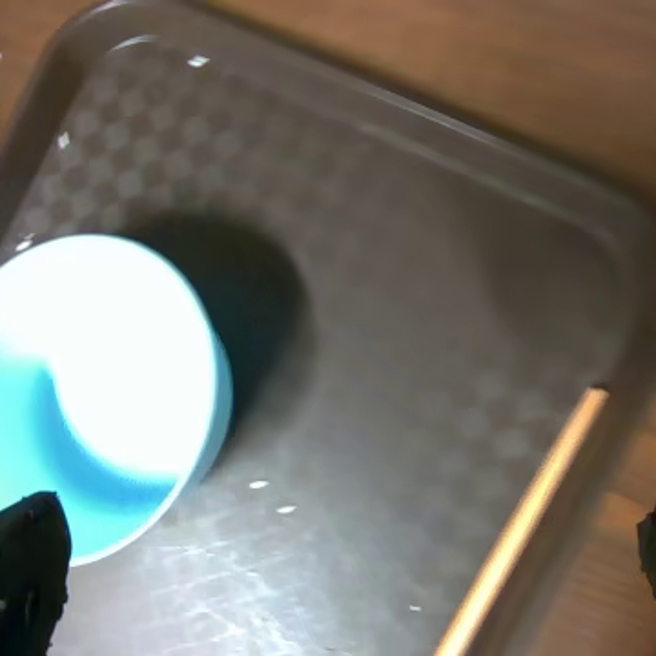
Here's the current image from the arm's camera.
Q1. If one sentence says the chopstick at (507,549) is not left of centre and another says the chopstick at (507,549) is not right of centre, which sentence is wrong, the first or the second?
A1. the second

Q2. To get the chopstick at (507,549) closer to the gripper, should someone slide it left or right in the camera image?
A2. left

